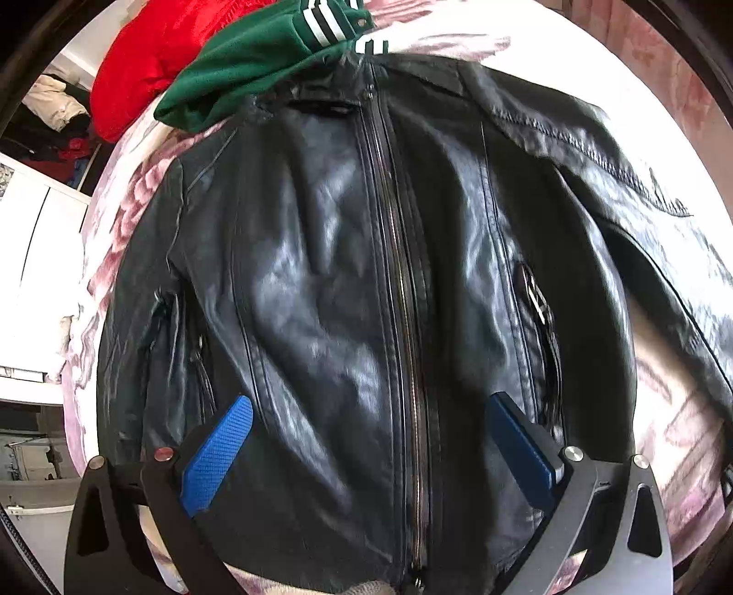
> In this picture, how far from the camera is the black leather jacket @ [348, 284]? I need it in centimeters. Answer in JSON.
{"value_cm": 16.8}
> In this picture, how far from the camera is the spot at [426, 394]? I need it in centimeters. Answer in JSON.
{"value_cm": 14.7}
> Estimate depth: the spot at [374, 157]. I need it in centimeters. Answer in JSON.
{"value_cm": 18.5}
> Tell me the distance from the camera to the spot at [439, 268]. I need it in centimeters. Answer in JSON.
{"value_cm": 15.8}
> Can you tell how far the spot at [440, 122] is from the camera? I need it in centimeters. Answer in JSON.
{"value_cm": 17.8}
